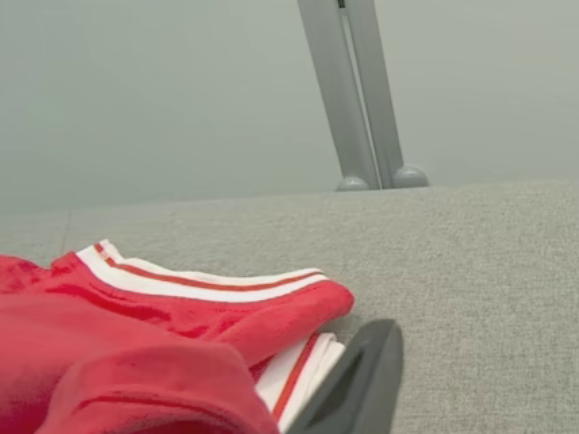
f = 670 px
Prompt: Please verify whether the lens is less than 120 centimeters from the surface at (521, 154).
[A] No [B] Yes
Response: B

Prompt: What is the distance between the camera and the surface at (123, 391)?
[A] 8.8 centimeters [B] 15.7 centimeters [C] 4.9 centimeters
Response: B

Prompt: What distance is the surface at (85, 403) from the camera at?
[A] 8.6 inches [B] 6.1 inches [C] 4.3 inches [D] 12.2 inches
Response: B

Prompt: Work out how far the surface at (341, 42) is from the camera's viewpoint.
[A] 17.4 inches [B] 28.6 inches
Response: B

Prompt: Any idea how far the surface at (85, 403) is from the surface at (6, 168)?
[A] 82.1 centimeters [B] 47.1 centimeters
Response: A

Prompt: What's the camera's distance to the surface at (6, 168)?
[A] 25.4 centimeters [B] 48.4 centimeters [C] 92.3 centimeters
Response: C

